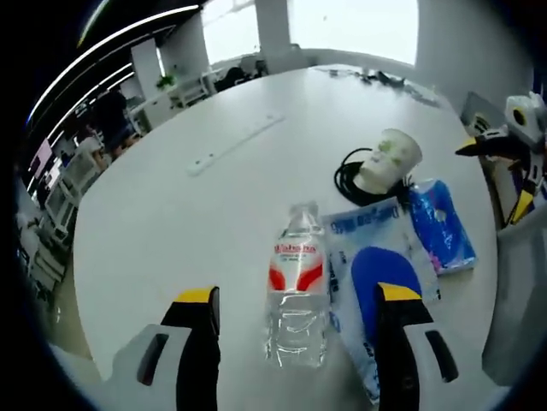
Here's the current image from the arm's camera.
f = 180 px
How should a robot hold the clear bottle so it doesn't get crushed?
Gently, around its middle.
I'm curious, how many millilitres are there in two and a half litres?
Two and a half litres is 2,500 millilitres.
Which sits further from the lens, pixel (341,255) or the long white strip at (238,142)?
The long white strip at (238,142)
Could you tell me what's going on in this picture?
A fisheye view shows two gripper jaws with yellow tips over a white table holding a clear plastic bottle, a cup, a black cable and some blue packaging, in a bright office-like room.
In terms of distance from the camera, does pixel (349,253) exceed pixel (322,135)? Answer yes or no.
No
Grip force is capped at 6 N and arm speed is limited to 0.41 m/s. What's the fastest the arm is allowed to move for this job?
The arm may move at up to 0.41 m/s.
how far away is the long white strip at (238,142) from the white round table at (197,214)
Roughly 7.9 inches
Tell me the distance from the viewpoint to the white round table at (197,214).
Roughly 10.0 inches
